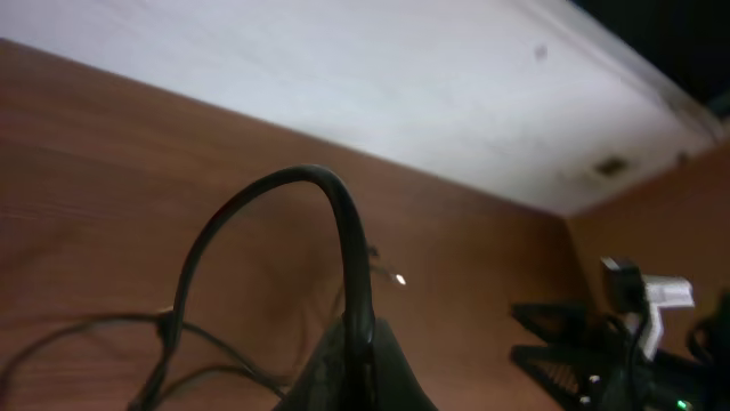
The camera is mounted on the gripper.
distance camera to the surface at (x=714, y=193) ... 31.3 inches
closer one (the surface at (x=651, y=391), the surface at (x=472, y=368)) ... the surface at (x=651, y=391)
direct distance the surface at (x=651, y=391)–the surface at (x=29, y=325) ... 23.3 inches
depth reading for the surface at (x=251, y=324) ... 19.0 inches
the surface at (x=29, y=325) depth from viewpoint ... 14.5 inches
